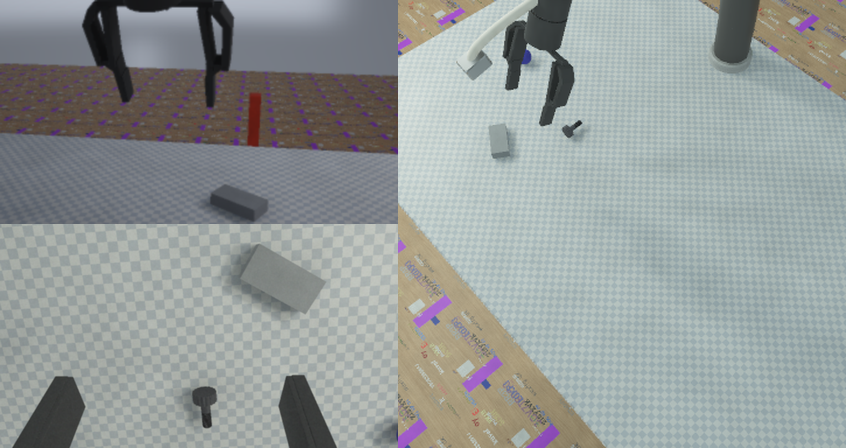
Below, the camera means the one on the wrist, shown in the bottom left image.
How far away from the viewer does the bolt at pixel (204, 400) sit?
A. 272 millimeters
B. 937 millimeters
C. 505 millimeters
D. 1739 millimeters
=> A
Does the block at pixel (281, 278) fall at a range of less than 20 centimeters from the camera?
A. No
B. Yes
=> A
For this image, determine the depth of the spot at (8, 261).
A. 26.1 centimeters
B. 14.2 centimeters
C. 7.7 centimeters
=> A
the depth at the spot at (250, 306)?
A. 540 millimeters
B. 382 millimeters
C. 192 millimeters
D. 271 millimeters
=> D
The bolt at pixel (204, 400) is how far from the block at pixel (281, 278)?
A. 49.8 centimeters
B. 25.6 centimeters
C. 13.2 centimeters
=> C
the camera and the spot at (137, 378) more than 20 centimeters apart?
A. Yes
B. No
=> A
